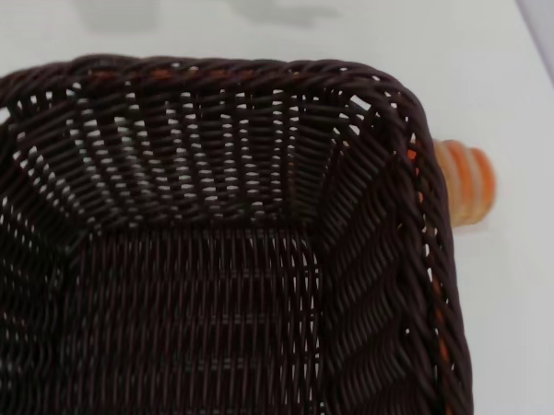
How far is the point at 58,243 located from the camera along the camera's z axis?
0.34 meters

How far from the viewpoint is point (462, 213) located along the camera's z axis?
14.62 inches

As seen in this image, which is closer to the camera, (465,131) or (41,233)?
(41,233)

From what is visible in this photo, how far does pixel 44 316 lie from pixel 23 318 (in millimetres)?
18

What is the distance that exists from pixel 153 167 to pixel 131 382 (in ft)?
0.40

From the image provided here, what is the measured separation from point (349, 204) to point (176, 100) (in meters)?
0.11

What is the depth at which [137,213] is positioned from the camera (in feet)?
1.18

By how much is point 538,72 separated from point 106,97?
395mm

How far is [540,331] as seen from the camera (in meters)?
0.37

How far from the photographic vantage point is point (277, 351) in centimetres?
33.3

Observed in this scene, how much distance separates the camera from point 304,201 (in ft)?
1.17

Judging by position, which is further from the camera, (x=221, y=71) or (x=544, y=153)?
(x=544, y=153)

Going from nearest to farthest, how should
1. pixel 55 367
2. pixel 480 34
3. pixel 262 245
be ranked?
pixel 55 367 → pixel 262 245 → pixel 480 34

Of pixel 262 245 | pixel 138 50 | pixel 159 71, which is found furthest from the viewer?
pixel 138 50

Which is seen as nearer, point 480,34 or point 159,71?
point 159,71

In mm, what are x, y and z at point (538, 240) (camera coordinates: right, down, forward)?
(192, 24, 410)

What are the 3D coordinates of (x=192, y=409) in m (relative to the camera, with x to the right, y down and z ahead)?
(-0.047, 0.112, 0.311)

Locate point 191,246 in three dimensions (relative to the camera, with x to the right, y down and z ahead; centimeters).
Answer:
(-5.6, 2.5, 36.4)

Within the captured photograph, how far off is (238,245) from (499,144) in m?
0.23

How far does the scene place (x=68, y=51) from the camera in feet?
1.42

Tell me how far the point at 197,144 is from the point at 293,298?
11.5 cm

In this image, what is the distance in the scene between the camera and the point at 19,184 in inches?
11.59

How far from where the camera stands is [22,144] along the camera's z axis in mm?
285
